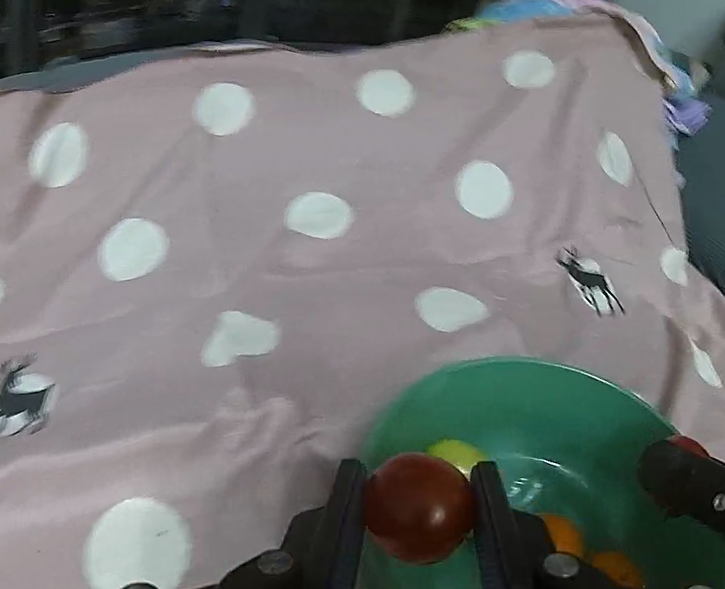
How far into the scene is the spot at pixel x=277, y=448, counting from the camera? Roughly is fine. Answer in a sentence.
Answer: It's roughly 26 centimetres from the lens.
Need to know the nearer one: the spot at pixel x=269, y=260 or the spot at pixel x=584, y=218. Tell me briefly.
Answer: Closer: the spot at pixel x=269, y=260
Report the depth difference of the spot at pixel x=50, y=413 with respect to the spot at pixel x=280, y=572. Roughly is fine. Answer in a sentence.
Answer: It's 22 centimetres farther away.
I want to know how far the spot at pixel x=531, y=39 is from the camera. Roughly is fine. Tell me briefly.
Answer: Maybe 56 centimetres.
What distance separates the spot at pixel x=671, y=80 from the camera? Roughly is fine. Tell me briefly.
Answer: About 59 centimetres from the camera.
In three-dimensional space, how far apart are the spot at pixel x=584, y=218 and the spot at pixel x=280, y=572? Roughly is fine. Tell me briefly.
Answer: Approximately 56 centimetres.
